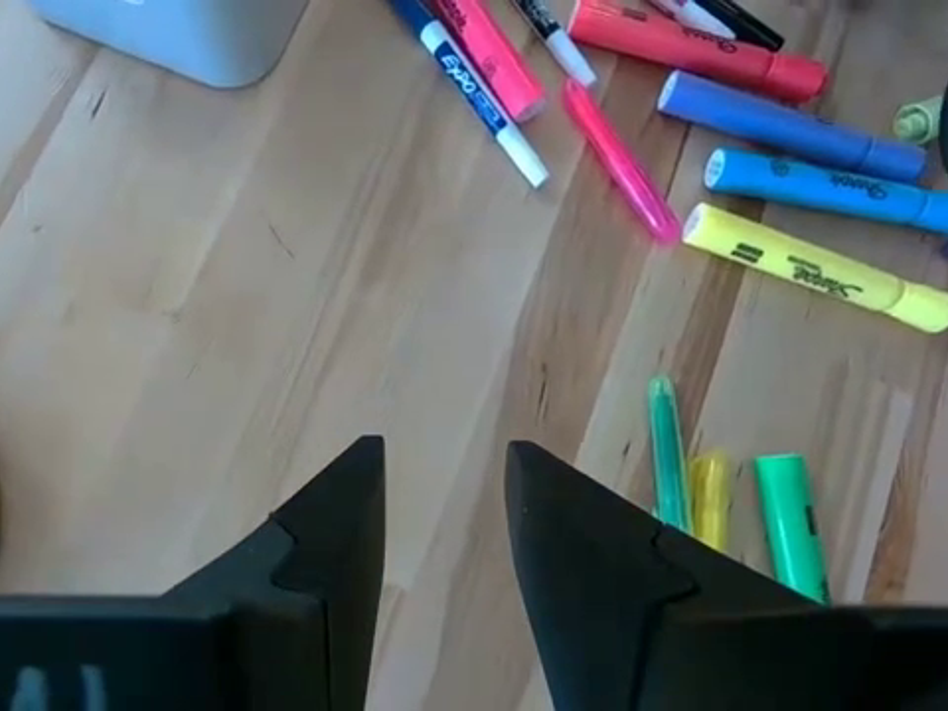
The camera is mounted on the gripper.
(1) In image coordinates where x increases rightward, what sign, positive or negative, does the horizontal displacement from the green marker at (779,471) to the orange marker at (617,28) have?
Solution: negative
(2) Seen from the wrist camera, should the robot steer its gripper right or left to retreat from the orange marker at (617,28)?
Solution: left
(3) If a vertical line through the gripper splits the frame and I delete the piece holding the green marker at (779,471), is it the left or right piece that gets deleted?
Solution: right
